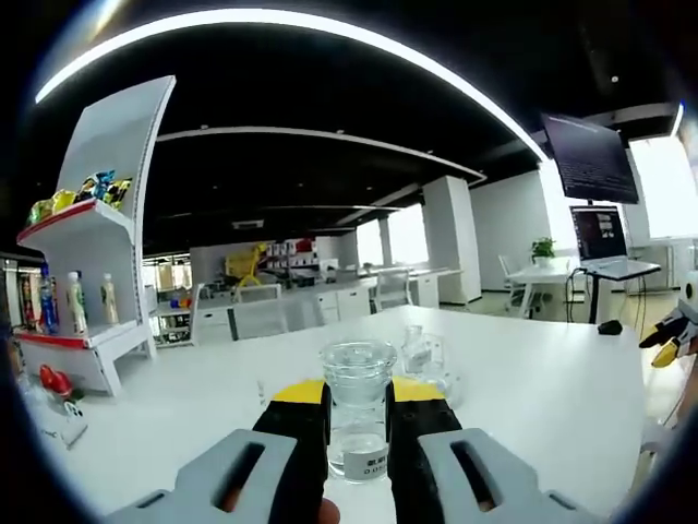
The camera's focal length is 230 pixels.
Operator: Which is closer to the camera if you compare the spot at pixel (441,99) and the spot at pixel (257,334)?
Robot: the spot at pixel (257,334)
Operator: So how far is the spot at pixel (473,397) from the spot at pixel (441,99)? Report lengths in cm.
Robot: 297.8cm
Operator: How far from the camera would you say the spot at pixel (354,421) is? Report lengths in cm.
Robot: 9.3cm
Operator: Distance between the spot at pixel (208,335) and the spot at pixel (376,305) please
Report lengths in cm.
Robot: 191.9cm
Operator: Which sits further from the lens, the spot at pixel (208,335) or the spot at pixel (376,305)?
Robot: the spot at pixel (376,305)
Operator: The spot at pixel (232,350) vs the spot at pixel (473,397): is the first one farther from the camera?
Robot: yes
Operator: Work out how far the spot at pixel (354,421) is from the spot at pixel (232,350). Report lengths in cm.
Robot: 85.9cm
